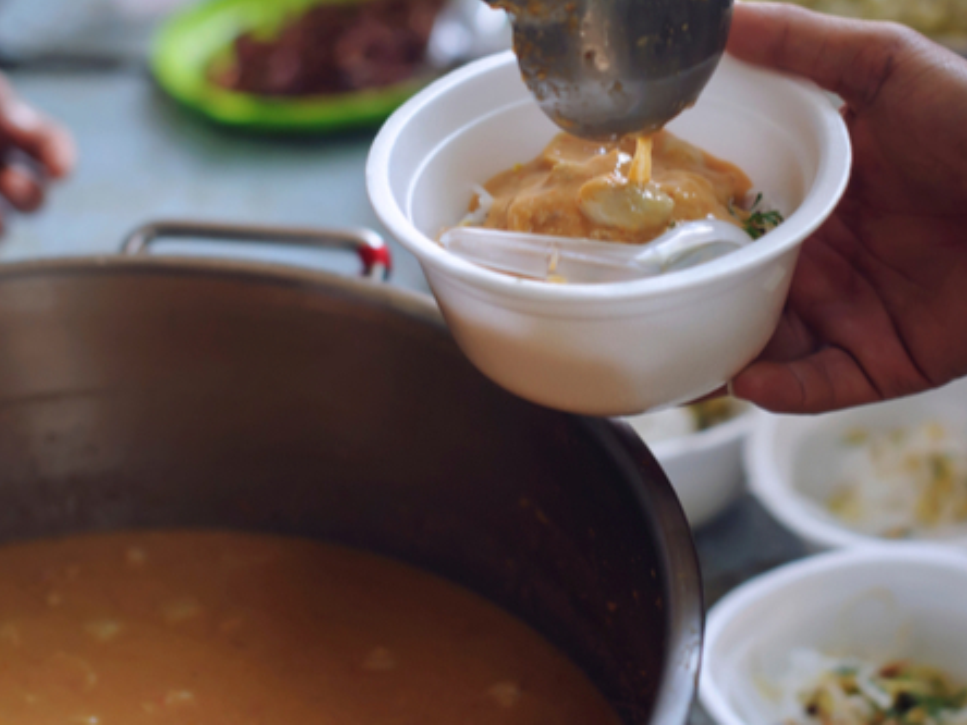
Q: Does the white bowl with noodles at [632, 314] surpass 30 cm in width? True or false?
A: False.
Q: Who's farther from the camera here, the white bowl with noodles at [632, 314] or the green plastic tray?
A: The green plastic tray.
